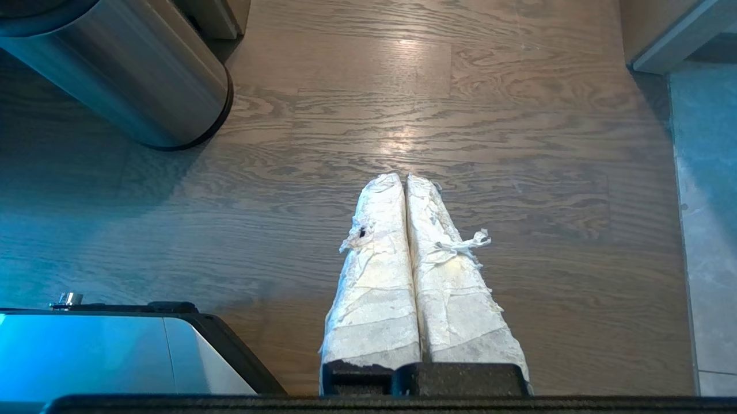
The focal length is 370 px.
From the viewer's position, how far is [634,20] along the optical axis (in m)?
0.728

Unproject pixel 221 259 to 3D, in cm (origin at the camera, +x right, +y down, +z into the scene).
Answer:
(-27.0, 9.4, 67.7)

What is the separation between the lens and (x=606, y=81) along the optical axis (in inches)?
28.98

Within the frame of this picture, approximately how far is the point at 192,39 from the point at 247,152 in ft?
0.702

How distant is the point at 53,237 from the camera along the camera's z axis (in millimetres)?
692

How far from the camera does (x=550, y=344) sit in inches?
24.71

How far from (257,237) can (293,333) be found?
184mm

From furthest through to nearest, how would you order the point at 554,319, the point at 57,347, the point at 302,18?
the point at 302,18 > the point at 554,319 > the point at 57,347

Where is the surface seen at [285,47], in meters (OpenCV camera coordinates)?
(-0.175, -0.339, 0.776)

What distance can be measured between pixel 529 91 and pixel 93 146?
877mm

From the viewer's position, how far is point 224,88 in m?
0.718

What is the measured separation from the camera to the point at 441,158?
70.7 cm

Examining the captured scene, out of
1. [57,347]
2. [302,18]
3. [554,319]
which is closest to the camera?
[57,347]

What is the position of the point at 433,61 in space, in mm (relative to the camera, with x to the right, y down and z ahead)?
(132, -302, 757)

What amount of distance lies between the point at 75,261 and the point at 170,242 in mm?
179

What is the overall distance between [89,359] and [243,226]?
32.2cm

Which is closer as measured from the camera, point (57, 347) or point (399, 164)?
point (57, 347)

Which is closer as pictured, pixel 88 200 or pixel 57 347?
pixel 57 347

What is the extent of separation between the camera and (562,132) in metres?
0.712

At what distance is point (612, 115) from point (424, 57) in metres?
0.387

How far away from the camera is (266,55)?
0.773 meters

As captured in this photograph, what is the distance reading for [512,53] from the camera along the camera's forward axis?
755 mm
